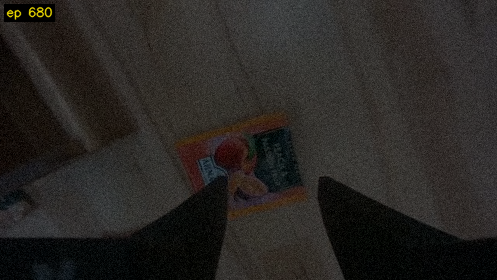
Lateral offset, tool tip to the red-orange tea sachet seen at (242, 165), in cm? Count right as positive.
-1.5

